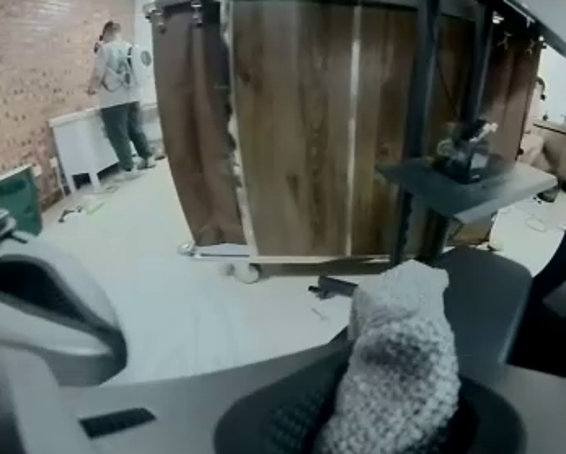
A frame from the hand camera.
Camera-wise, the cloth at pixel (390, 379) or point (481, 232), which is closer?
cloth at pixel (390, 379)
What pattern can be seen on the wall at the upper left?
It has a reddish-brown brick pattern.
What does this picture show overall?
A wide-angle view of a room with a pale floor, a large wooden partition on casters, a grey knobbly item close to the camera, and people in the background.
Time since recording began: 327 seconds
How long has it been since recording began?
327 seconds
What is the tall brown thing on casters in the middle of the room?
A wooden partition
